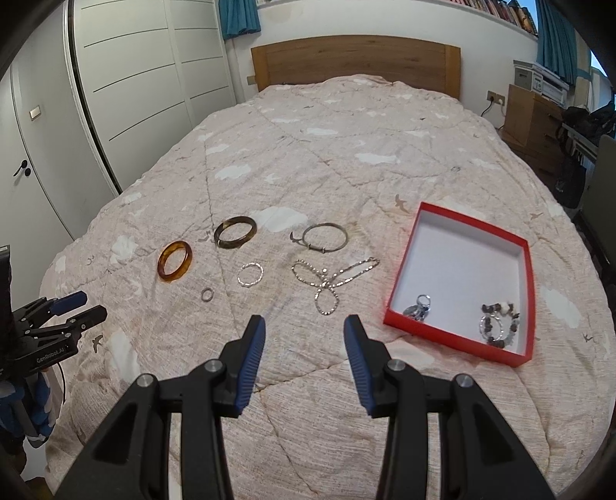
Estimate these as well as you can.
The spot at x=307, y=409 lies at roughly 202 mm from the camera.
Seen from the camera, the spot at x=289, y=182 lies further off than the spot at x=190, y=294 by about 166 mm.
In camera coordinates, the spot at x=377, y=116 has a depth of 828 mm.
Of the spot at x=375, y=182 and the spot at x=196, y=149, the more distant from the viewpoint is the spot at x=196, y=149.
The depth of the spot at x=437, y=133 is 684 mm.
